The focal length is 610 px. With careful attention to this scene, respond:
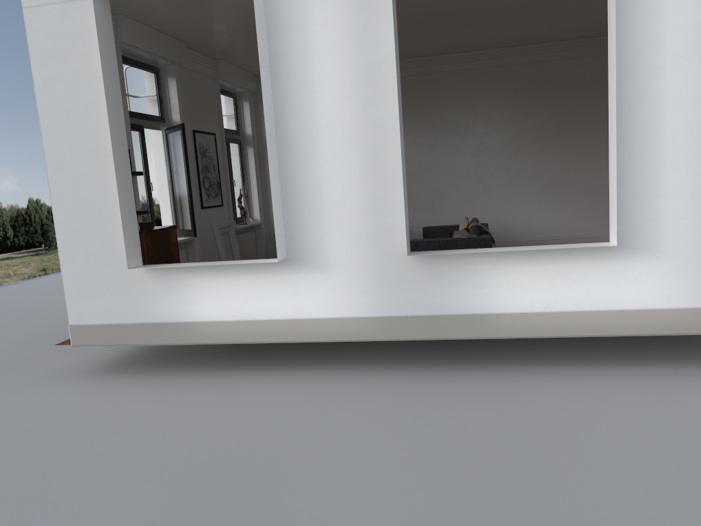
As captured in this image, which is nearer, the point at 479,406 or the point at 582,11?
the point at 479,406

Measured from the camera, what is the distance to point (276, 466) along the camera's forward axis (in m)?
4.42

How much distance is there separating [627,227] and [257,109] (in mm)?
9306

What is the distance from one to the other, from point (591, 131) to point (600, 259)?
7145 millimetres

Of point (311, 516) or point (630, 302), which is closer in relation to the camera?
point (311, 516)

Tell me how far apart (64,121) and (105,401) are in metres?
2.99

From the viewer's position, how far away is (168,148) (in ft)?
32.0

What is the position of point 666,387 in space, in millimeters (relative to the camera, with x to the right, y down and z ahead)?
(2808, 986, 5394)

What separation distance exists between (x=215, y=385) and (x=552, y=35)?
29.4 ft

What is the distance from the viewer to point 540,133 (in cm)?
1203

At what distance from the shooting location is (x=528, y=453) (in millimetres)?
4328

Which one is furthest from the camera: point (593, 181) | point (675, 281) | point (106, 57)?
point (593, 181)

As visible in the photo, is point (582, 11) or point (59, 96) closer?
point (59, 96)

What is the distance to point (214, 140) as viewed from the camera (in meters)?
11.0

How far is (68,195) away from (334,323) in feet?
10.6

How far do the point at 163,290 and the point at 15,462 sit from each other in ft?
7.54

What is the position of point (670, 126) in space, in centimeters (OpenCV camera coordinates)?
(283, -132, 536)

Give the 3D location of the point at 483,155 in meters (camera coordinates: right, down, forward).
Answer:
(2.70, -2.44, 12.32)

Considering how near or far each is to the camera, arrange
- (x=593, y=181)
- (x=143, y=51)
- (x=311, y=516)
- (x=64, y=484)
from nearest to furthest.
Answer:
(x=311, y=516), (x=64, y=484), (x=143, y=51), (x=593, y=181)

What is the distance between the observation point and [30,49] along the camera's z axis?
21.1ft

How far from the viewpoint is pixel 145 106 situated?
927 cm

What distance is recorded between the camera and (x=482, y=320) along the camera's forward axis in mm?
5965

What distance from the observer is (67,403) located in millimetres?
6171
